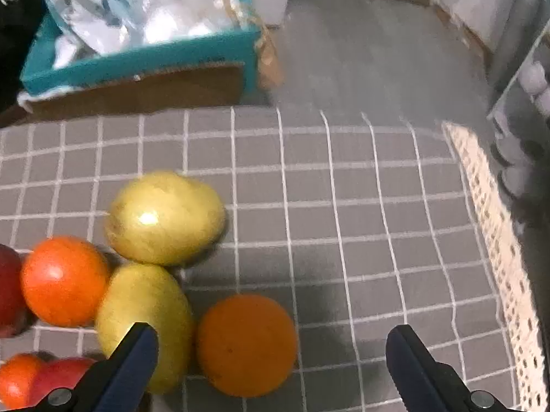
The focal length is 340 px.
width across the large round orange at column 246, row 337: 5.8 centimeters
